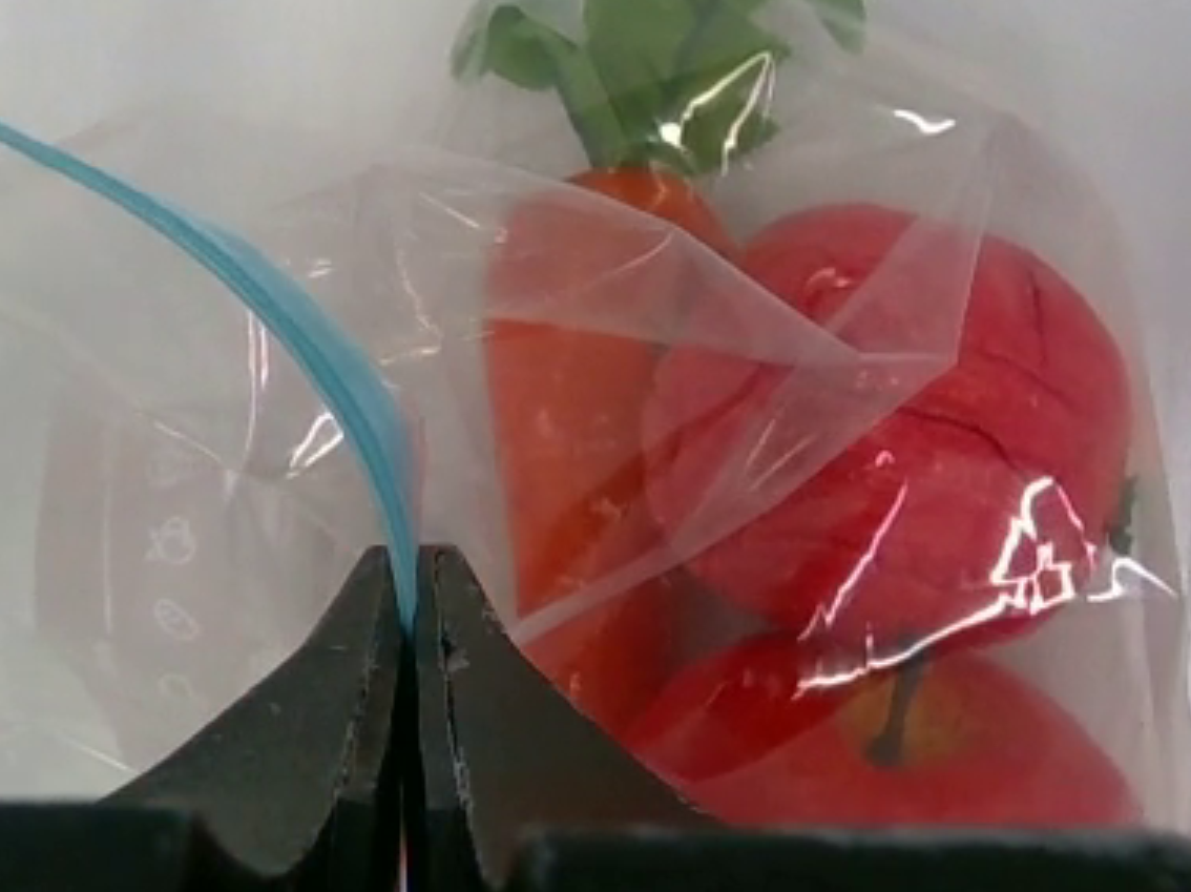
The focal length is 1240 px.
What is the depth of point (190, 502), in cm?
26.8
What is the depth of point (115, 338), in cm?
27.8
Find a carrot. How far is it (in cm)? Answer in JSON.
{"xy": [666, 61], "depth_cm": 22.8}
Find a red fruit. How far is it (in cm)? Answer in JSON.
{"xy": [953, 527], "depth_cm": 17.4}
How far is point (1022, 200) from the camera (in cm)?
21.1
